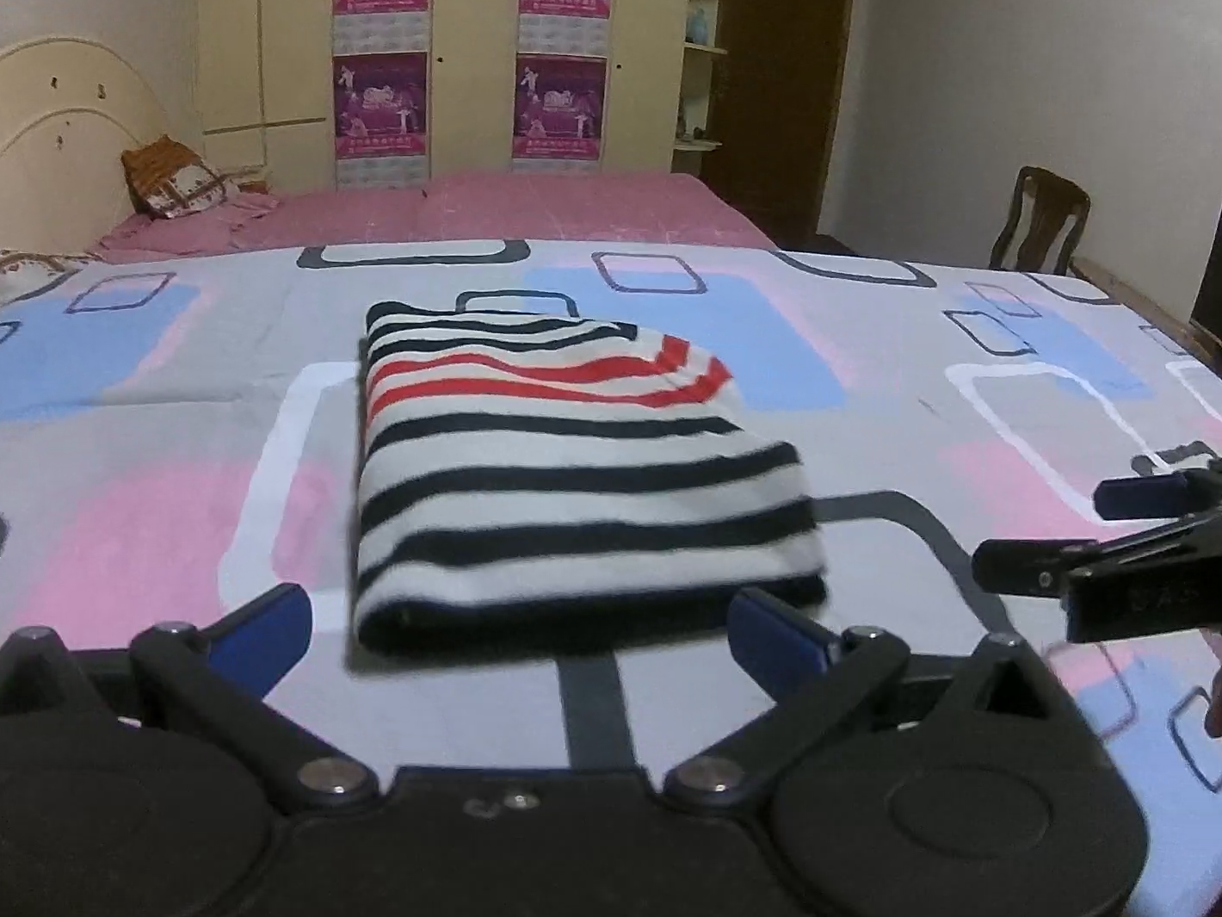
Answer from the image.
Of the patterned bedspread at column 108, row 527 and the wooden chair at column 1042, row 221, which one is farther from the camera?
wooden chair
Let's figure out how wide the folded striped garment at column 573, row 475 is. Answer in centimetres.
21.6
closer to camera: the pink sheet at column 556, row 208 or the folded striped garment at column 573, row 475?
folded striped garment
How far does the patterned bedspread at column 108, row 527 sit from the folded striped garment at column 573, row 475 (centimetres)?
24.7
